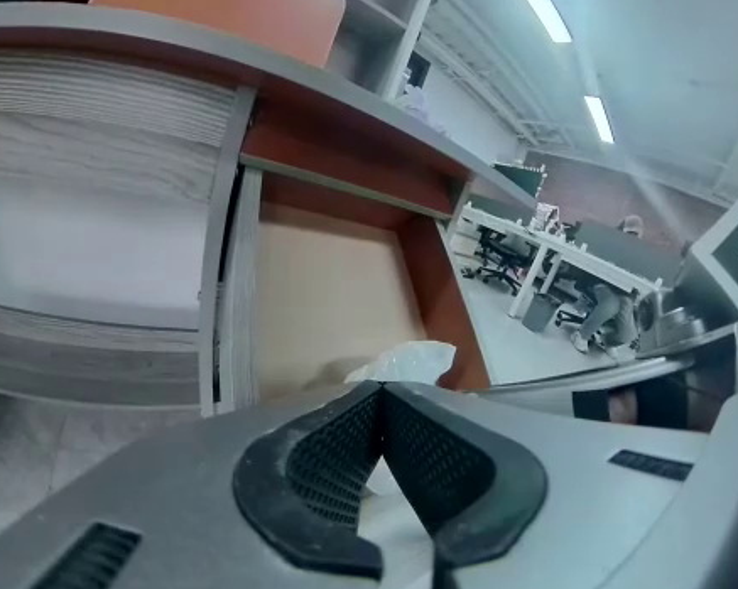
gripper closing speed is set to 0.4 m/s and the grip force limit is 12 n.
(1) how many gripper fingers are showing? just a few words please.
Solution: two black fingers
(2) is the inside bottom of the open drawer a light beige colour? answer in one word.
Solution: yes
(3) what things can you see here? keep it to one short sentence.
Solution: there's an open drawer, a whitish crumpled plastic item, black gripper fingers, office desks, chairs, a bin and ceiling lights.
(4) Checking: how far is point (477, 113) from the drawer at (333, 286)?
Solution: Approximately 15.5 ft.
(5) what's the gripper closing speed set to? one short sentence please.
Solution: the gripper closing speed is set to 0.4 m/s.
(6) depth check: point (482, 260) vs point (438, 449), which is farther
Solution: Point (482, 260) sits farther back.
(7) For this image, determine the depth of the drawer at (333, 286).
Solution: Roughly 0.7 ft.
